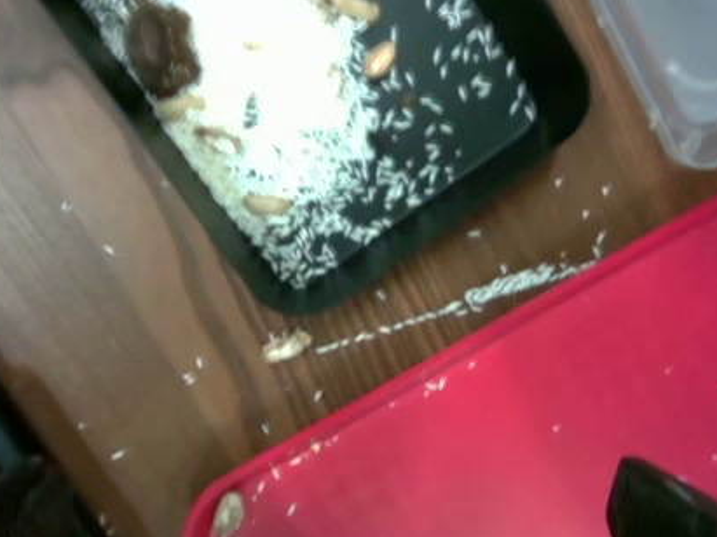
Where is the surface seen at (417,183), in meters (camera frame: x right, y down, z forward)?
(0.031, -0.044, 0.301)

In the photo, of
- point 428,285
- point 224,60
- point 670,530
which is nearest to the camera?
point 670,530

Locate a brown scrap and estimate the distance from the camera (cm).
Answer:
[286, 342], 30.5 cm

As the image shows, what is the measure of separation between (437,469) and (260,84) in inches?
9.01

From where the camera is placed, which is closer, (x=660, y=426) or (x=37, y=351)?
(x=37, y=351)

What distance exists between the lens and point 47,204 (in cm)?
28.7

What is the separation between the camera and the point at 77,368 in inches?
11.64

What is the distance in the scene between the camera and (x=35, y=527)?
0.272 ft

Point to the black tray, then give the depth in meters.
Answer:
[513,129], 0.305 meters

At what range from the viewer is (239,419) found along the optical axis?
307 millimetres

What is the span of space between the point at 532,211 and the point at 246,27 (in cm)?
17.8

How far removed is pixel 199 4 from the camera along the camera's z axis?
0.922 feet

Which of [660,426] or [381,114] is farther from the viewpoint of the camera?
[660,426]

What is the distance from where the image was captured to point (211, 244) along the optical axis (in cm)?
29.7

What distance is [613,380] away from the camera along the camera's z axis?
0.324m

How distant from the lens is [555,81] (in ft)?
0.942

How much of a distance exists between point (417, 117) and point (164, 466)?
0.233 metres

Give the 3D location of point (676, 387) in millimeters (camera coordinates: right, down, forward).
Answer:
(183, 69, 329)

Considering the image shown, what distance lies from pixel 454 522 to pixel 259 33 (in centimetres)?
28.5
